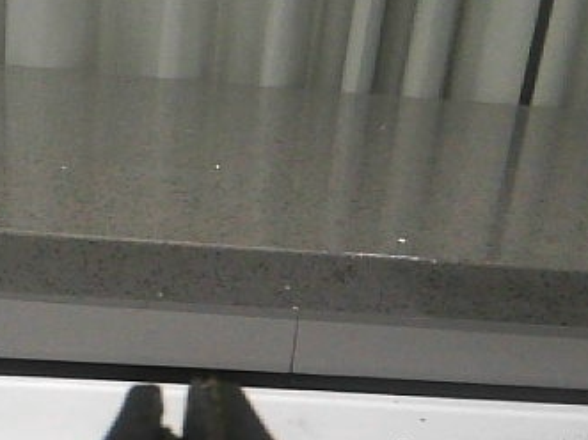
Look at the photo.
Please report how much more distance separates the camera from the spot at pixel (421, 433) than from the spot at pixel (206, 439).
about 16.9in
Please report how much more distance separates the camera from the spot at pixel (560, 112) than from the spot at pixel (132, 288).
about 24.9in
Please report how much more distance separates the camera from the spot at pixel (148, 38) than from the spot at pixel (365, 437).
about 22.8in
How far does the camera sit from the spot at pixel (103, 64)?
about 43.9in
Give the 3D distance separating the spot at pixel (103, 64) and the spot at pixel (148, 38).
about 2.8in
